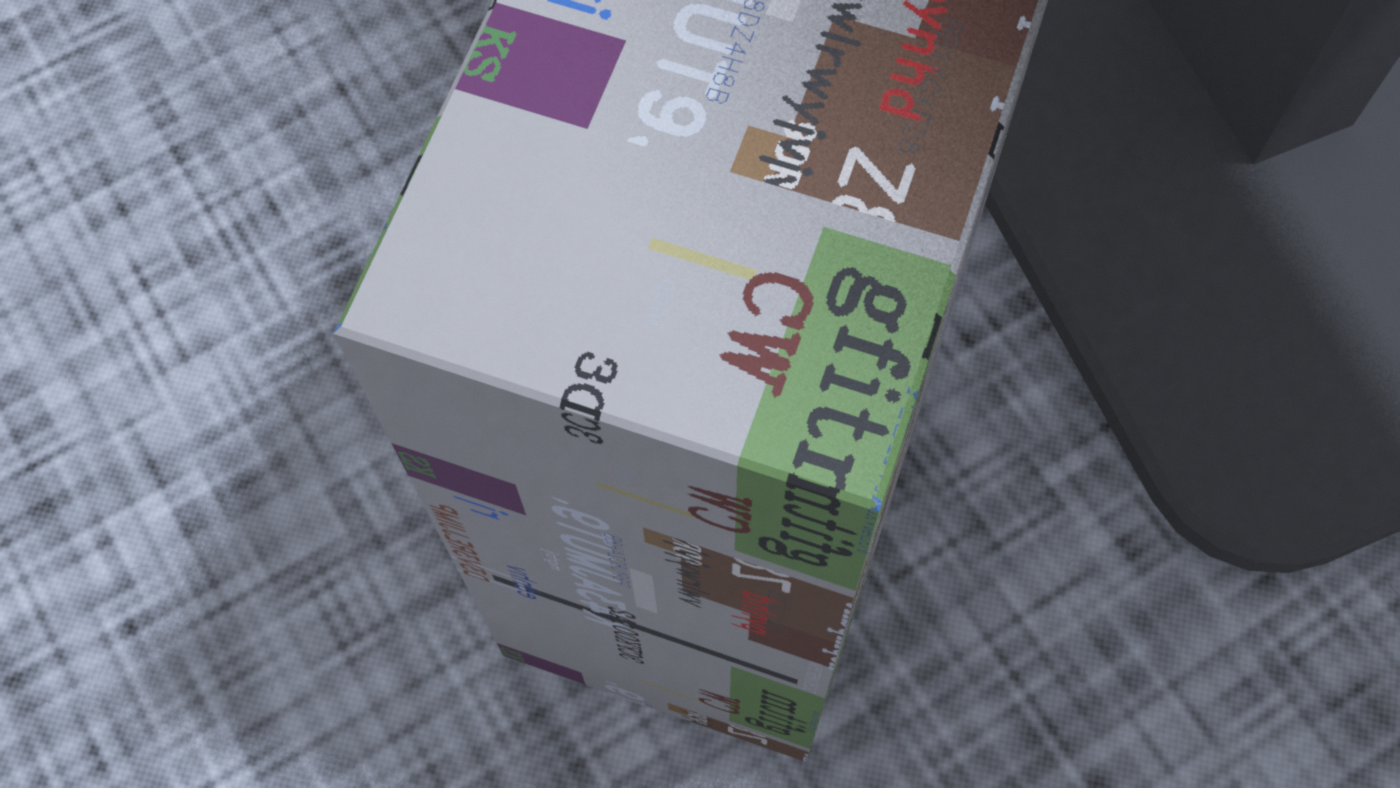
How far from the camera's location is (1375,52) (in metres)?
0.325

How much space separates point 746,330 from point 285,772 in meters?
0.180

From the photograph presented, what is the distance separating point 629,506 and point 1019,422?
0.524 feet

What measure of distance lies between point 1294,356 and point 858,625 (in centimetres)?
10.6

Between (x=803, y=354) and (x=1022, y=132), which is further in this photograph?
(x=1022, y=132)

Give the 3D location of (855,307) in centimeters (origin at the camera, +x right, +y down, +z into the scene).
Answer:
(1.7, -1.0, 18.0)

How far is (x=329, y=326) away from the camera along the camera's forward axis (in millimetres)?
351

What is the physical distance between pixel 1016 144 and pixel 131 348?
0.196 m

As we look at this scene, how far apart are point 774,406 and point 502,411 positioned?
0.104 feet

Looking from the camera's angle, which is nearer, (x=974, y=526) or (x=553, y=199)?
(x=553, y=199)

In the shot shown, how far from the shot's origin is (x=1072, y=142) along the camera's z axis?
1.165ft

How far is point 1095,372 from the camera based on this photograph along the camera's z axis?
0.336 meters

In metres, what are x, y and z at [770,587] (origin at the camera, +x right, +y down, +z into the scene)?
(0.009, 0.025, 0.212)

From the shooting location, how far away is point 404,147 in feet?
1.207

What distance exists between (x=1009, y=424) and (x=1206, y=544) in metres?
0.046

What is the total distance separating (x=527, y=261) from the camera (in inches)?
7.18

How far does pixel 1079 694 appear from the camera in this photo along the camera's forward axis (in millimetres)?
319

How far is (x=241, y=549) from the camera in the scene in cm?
33.2

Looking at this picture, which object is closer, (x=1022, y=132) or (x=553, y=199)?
(x=553, y=199)

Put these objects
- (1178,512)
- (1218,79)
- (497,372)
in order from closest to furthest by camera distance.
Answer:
(497,372), (1178,512), (1218,79)

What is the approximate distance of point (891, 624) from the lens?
0.325m

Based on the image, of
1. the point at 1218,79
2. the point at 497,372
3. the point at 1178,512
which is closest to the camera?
the point at 497,372

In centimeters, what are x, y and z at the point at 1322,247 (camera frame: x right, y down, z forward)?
(13.2, -3.1, 34.5)
